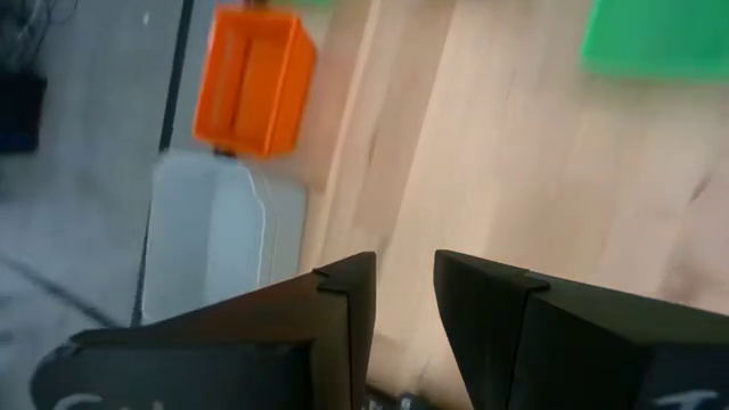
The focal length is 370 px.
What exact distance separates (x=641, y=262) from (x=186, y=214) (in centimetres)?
49.4

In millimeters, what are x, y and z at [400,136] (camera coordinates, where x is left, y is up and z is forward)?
(-35, 77, 399)

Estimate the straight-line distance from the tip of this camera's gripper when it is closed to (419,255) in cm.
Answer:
27.9

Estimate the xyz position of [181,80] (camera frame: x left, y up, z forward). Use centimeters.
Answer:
(75.9, 52.0, 149.3)

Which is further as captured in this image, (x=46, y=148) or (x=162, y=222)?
(x=46, y=148)

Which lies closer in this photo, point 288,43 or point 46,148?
point 288,43

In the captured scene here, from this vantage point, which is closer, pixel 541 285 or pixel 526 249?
pixel 541 285

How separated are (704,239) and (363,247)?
301 millimetres

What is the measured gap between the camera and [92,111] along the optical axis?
1699 millimetres

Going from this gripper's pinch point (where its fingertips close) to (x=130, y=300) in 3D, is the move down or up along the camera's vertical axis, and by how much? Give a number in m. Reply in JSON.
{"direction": "down", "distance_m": 0.365}

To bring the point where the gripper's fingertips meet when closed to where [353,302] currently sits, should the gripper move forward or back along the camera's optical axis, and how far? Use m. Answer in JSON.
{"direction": "back", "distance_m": 0.039}

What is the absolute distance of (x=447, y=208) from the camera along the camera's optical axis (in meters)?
0.377

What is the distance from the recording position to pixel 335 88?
0.431 metres

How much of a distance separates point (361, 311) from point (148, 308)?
0.429 metres

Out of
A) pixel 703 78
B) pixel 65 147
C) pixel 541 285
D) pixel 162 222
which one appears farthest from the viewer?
pixel 65 147

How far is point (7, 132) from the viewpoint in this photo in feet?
5.876

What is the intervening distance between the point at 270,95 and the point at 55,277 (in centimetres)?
191.4

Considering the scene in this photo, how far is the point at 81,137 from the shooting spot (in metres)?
1.715

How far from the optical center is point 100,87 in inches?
66.38

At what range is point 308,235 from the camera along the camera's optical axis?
1.416 ft

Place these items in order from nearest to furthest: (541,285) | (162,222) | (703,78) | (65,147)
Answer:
(541,285), (703,78), (162,222), (65,147)

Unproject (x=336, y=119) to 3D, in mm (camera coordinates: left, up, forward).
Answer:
(36, 103, 428)

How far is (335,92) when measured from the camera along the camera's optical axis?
0.430m

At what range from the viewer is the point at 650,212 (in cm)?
31.4

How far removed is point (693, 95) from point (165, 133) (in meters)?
1.643

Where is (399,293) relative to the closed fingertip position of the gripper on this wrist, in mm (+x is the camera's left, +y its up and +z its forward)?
(-23, -71, 279)

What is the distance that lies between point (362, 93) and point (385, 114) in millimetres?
38
